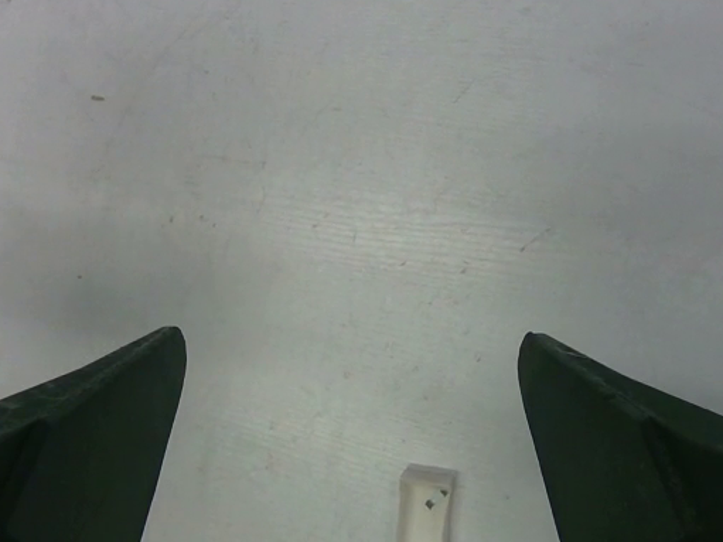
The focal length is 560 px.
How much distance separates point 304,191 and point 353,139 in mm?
45

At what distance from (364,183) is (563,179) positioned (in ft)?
0.390

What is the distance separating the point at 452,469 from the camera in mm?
328

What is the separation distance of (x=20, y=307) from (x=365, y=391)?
274 mm

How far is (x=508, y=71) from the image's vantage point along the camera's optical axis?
0.330 m

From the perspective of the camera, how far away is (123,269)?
1.294 feet

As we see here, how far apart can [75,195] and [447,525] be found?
0.342 m

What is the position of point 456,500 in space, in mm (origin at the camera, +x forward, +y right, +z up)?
(326, 56, -135)

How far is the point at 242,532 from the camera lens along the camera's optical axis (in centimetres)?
36.1

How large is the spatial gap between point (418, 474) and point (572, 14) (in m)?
0.285

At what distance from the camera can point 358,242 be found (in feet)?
1.148

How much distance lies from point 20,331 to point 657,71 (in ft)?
1.520

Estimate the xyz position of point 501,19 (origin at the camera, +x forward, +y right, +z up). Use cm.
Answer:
(33.3, 8.4, 15.1)

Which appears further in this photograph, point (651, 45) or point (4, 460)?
point (651, 45)

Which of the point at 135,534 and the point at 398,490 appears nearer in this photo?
the point at 135,534

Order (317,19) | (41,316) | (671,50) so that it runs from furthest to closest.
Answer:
1. (41,316)
2. (317,19)
3. (671,50)

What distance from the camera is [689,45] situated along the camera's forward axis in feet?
1.001

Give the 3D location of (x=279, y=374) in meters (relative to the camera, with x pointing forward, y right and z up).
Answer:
(0.359, -0.053, -0.067)

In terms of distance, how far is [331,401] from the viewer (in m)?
0.349

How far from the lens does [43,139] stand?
419 millimetres

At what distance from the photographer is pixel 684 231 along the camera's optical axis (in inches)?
11.87

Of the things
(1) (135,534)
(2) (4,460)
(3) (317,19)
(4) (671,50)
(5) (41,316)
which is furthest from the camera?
(5) (41,316)

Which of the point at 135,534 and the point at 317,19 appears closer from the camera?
the point at 135,534
